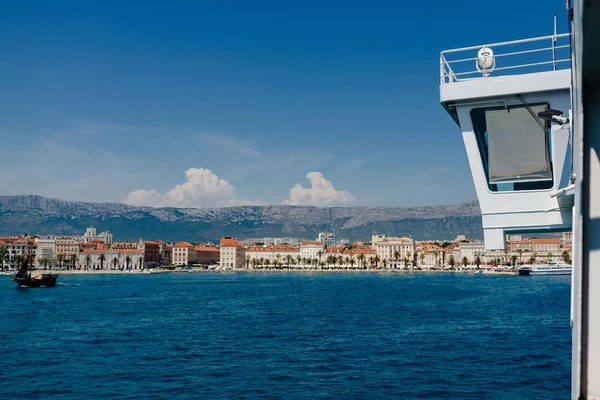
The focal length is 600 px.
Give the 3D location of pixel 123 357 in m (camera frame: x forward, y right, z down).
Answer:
(30.44, -8.90, 7.94)

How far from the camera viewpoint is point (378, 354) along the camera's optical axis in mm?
30219

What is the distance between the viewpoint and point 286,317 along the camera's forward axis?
48500 mm

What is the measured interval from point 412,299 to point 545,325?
2545cm

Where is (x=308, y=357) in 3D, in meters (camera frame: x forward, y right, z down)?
(29.64, 0.42, 7.73)

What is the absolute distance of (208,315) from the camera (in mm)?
51062

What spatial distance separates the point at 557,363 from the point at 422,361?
6.08 meters

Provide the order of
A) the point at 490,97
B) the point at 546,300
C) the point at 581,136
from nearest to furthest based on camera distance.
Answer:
the point at 581,136 < the point at 490,97 < the point at 546,300

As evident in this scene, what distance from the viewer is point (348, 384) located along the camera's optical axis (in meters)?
23.5

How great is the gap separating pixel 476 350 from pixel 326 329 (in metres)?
12.0

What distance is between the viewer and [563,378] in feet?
80.9

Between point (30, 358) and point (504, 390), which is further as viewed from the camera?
point (30, 358)

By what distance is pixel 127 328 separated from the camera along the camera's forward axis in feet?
140

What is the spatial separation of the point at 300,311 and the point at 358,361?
25.7 metres

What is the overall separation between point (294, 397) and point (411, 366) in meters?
7.31

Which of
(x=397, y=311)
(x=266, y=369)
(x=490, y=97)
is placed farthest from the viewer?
(x=397, y=311)

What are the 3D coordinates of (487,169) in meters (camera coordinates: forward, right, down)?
(9.68, 3.01, -0.49)

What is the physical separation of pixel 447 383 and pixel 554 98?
17.0 metres

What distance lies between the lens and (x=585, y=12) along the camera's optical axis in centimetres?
391

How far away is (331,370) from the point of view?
2625 cm

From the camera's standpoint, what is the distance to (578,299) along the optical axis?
5.57 meters

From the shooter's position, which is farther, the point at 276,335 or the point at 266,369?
the point at 276,335
